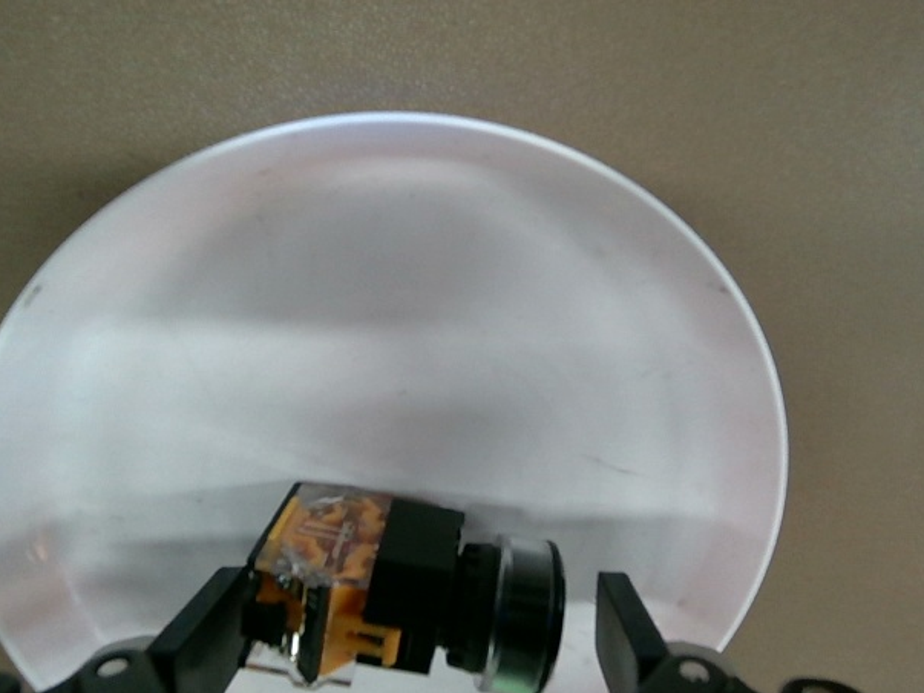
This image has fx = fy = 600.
The distance separating the orange switch at pixel (403, 591) from the fingertips is 4.5 cm.
